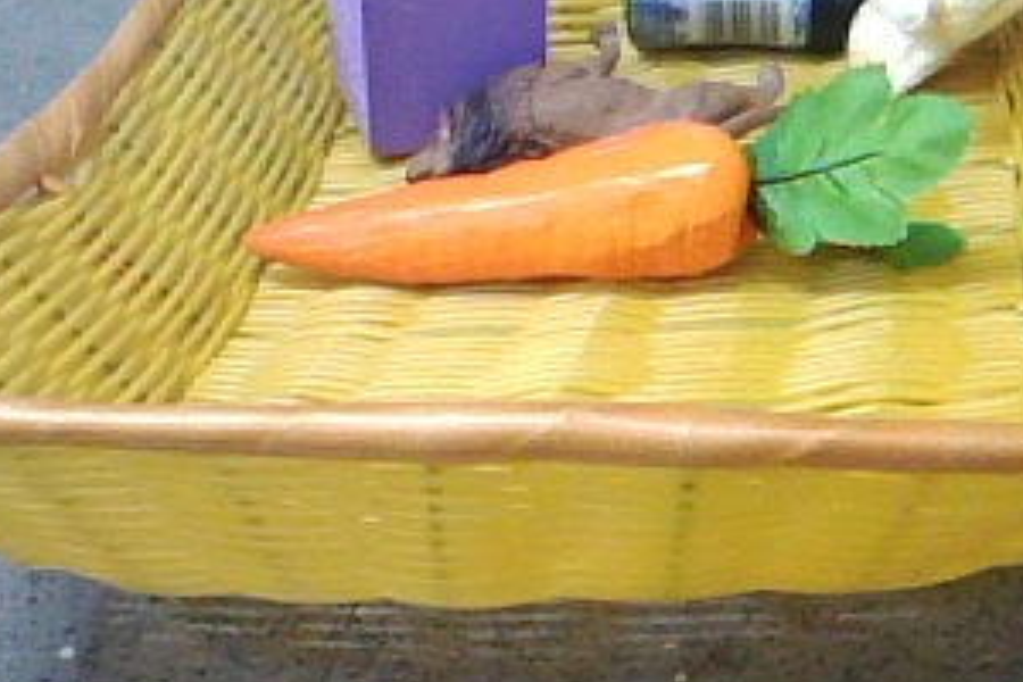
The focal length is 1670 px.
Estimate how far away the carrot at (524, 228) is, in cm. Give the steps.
True span: about 12.3 cm
Endpoints: (315, 271), (753, 183)
Span in the image = sqrt((753 - 315)^2 + (271 - 183)^2) = 447 px
Depth = focal length * true span / span in the image = 1670 * 12.3 / 447 = 46.0 cm
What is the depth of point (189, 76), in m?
0.499
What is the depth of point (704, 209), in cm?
43.7
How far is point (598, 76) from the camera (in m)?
0.505
